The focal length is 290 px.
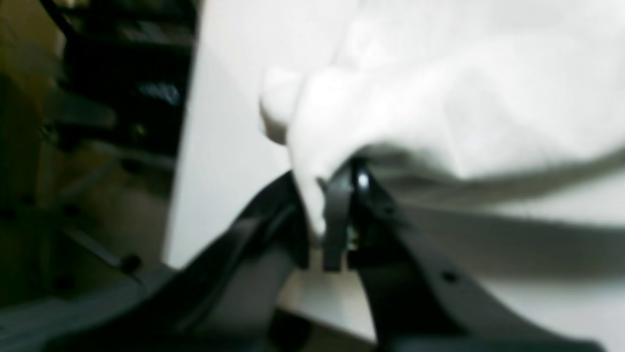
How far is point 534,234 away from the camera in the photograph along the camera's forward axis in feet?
0.586

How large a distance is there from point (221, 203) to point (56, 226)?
150.9 cm

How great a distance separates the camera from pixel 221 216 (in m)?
0.254

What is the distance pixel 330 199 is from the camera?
98 millimetres

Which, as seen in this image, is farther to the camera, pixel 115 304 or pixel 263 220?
pixel 115 304

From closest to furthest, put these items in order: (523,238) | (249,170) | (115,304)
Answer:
(523,238), (249,170), (115,304)

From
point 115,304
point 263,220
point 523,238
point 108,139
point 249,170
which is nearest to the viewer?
point 263,220

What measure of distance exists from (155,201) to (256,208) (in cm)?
130.3

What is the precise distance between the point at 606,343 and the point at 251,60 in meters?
0.315

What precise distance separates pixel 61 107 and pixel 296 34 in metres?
0.948

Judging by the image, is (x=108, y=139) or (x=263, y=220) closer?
(x=263, y=220)

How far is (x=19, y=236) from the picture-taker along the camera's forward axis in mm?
1347

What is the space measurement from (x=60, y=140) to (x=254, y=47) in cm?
99.3

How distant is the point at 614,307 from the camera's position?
0.162 meters

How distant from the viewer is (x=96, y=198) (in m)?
1.327

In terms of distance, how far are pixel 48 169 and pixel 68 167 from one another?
0.111m

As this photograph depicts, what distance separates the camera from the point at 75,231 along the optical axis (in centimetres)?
128.6

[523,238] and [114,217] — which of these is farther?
[114,217]

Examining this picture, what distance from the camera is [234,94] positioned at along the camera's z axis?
0.255m

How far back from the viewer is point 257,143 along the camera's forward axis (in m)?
0.247

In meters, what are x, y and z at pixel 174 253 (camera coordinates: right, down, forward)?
(-0.124, 0.070, 0.266)

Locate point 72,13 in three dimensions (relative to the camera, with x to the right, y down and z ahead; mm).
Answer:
(-614, -417, 768)

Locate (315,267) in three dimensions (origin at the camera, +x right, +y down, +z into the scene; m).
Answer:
(0.002, 0.072, 0.227)
